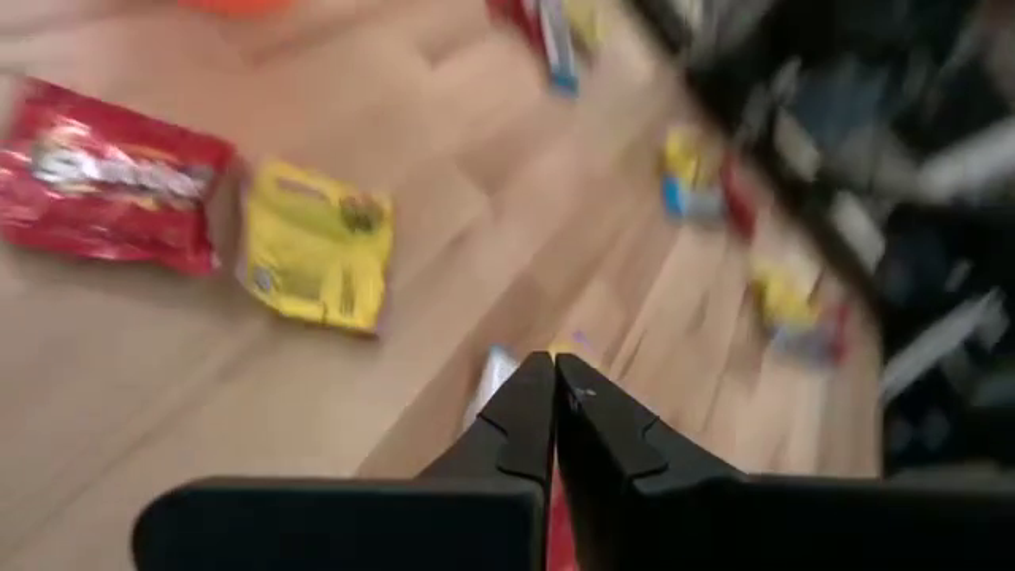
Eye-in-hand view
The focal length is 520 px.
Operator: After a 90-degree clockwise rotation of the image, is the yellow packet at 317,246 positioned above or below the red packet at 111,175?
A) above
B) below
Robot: B
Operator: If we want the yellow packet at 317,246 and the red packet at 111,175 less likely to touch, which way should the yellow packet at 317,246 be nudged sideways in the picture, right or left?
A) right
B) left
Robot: A
